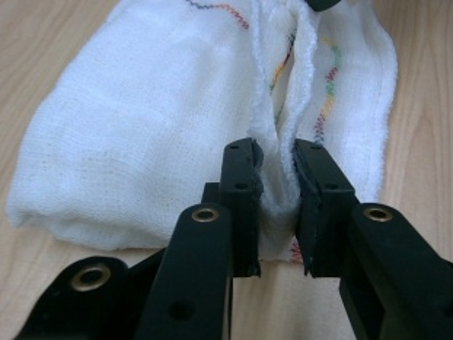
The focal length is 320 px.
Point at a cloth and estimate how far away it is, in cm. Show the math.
Pixel: (197, 75)
Edges: (36, 113), (386, 133)
Size in pixels = √((386 - 36)² + (133 - 113)²) = 351 px
Physical size ≈ 14.1 cm
Distance from the camera = focal length × physical size / size in pixels = 320 × 14.1 / 351 = 12.9 cm
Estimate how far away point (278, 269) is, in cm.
12.7
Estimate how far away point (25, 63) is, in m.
0.177
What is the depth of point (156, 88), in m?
0.113
